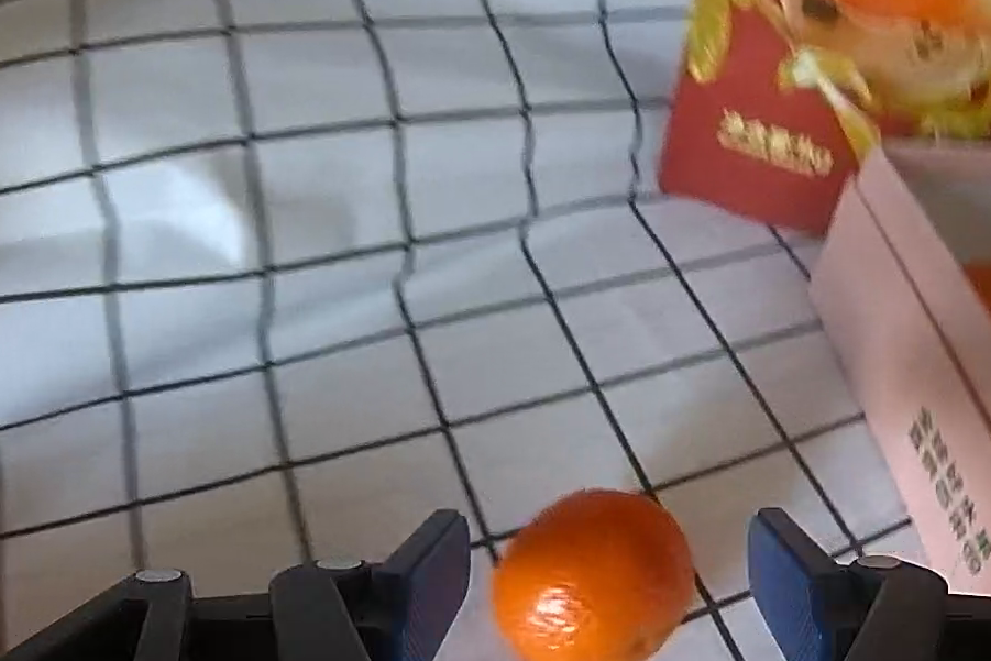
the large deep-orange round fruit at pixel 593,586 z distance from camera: 16 centimetres
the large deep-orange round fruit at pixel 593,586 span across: 4 centimetres
